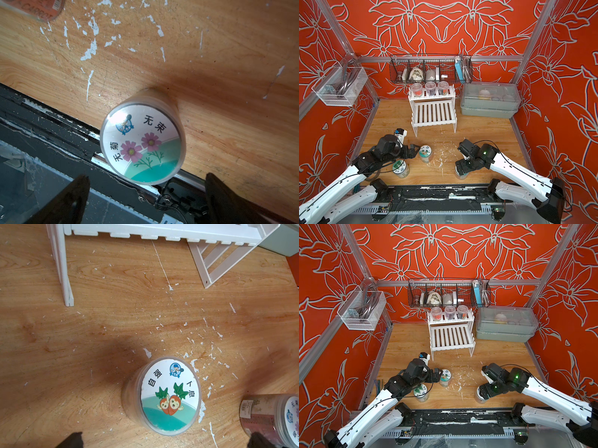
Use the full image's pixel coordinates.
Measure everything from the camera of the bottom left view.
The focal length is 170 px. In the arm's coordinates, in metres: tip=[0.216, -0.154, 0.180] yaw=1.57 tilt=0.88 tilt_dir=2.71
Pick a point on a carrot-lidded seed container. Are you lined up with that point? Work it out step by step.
Carrot-lidded seed container: at (171, 397)
Spot straight below the gripper: (112, 418)
Offset right in the picture ≈ 0.049 m
Offset up in the picture ≈ 0.025 m
Picture right, in the arm's axes = (cos(yaw), sin(yaw)) = (cos(1.57), sin(1.57)) = (0.001, 1.000)
Picture up, in the arm's axes = (-sin(yaw), cos(yaw)) = (-1.000, 0.001)
Move = offset right × picture right + offset up × picture up = 0.049 × (0.001, 1.000) + 0.025 × (-1.000, 0.001) = (-0.025, 0.049) m
New position = tip + move = (0.216, -0.154) + (-0.025, 0.049) = (0.191, -0.105) m
Length of the move = √((-0.025)² + 0.049²) = 0.055 m
Lined up (within 0.02 m)? 0.055 ≥ 0.02, so no
